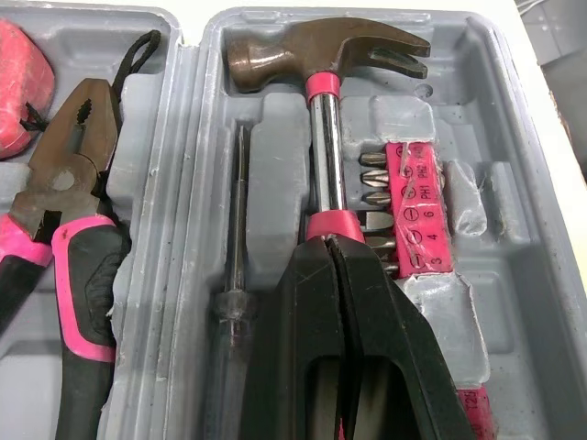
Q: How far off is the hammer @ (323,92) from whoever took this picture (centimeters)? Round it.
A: Maybe 13cm.
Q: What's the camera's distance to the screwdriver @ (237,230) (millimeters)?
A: I'd estimate 115mm.
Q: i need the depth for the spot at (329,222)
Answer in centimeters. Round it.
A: It's roughly 11cm from the lens.
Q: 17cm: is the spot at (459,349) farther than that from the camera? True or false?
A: false
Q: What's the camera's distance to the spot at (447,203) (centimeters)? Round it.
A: It's 12cm away.
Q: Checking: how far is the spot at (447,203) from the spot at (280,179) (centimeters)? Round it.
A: About 6cm, straight-line.
